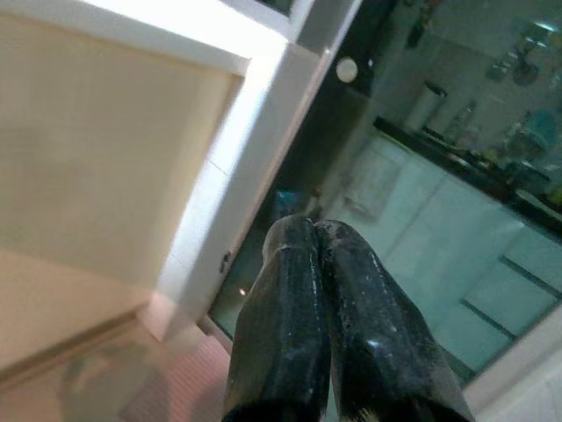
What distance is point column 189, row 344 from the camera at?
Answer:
Roughly 0.999 m.
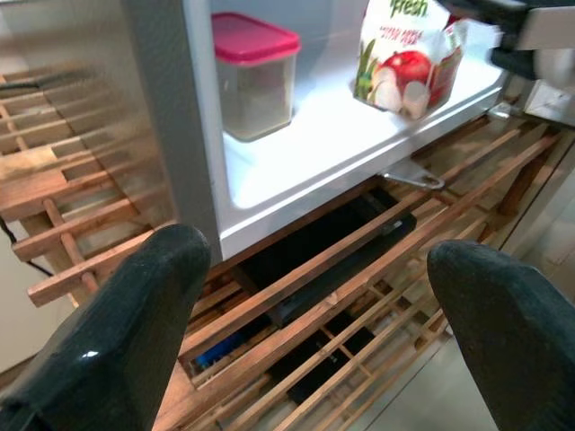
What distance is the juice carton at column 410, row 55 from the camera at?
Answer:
Roughly 0.278 m.
